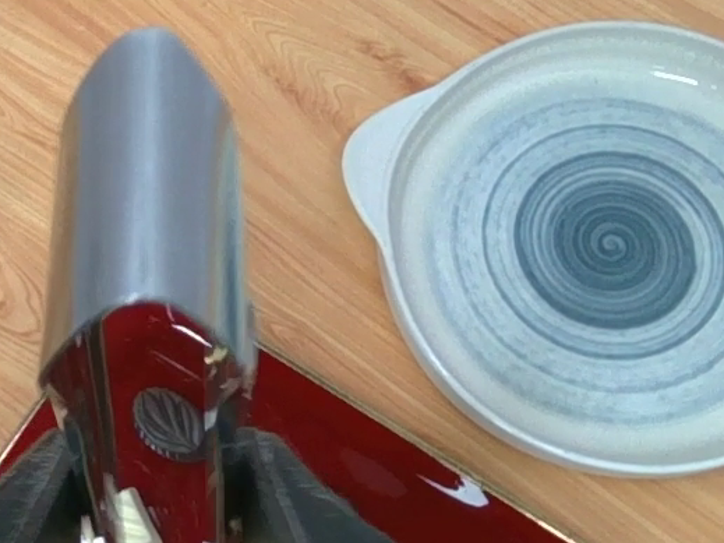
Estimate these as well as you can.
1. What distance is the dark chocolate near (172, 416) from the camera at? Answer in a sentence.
The photo places the dark chocolate near (172, 416) at a depth of 0.120 m.
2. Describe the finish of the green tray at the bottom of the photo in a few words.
Glossy, but it's red, not green.
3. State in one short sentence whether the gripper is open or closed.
The gripper is open.
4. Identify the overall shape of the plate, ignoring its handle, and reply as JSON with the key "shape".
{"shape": "round"}
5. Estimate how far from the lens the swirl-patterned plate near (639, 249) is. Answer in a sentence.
In this image, the depth of the swirl-patterned plate near (639, 249) is roughly 0.396 m.
